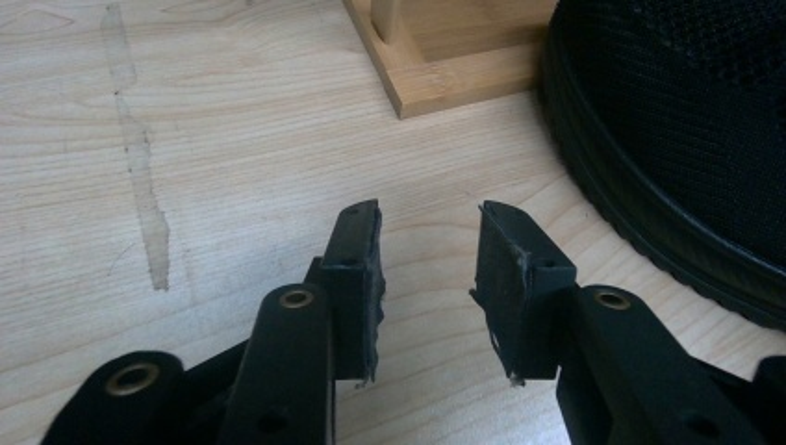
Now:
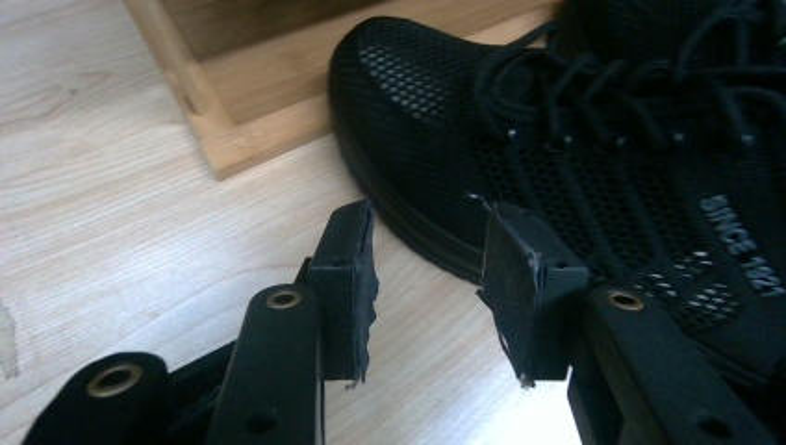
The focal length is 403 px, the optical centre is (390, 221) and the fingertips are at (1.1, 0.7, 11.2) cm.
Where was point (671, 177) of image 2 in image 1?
out of view
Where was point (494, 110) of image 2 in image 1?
out of view
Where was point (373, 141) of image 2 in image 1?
[618, 94]
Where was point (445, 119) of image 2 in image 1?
[744, 71]
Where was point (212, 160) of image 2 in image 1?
[399, 92]
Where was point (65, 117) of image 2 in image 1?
[239, 26]
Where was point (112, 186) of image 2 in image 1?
[282, 103]
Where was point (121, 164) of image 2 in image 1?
[294, 82]
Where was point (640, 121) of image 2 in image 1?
out of view
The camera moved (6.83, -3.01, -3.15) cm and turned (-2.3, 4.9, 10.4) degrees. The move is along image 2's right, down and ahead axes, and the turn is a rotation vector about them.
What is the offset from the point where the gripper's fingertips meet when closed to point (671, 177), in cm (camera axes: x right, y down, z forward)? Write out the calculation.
Same point in image 1: out of view, so can't triangulate
Depth ≈ 15.1 cm
Right of the camera ≈ 10.7 cm
Down from the camera ≈ -1.7 cm
Offset = (right, down, depth) - fingertips = (10.7, -1.7, 15.1) - (1.1, 0.7, 11.2) = (9.6, -2.4, 3.9) cm
Between the fingers? no
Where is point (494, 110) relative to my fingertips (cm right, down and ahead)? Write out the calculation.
Same point in image 1: out of view, so can't triangulate
Depth ≈ 15.7 cm
Right of the camera = (x - centre x) × depth / focal length = (494 - 390) × 15.7 / 403 = 4.1 cm
Down from the camera = (y - centre y) × depth / focal length = (110 - 221) × 15.7 / 403 = -4.3 cm
Offset = (right, down, depth) - fingertips = (4.1, -4.3, 15.7) - (1.1, 0.7, 11.2) = (3.0, -5.0, 4.5) cm
Between the fingers? no
